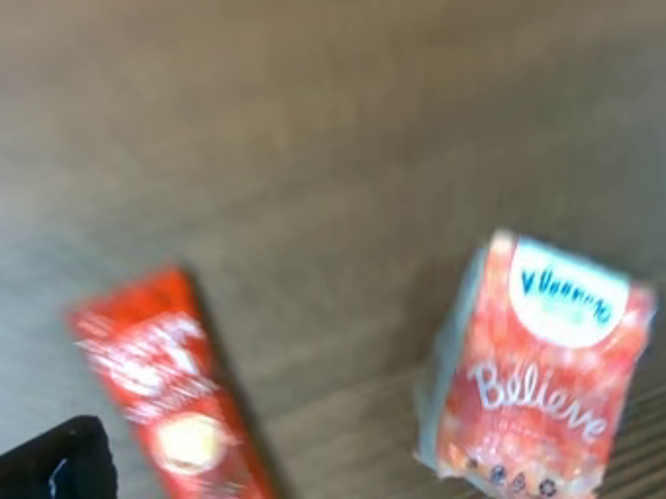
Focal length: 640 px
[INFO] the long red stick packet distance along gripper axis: 6.7 cm
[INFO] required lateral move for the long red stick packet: left
